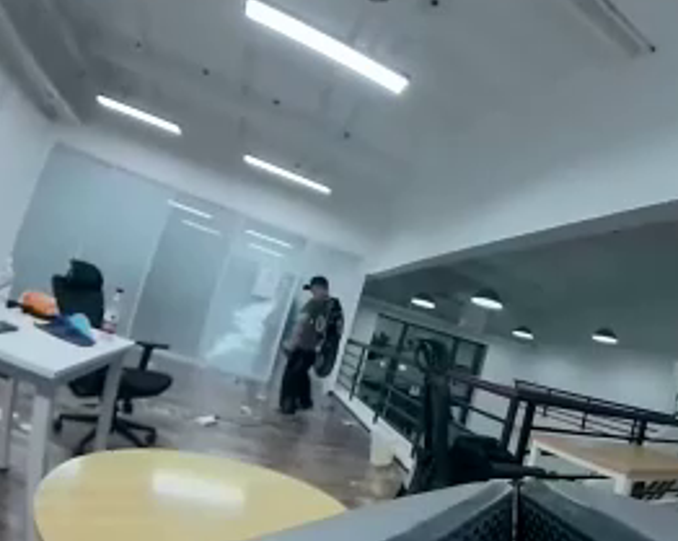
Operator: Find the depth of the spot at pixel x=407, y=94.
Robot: Roughly 420.3 cm from the viewpoint.
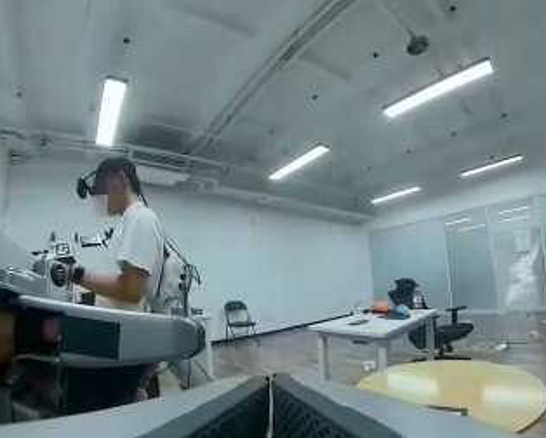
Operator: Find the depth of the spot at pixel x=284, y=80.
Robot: Roughly 339.1 cm from the viewpoint.
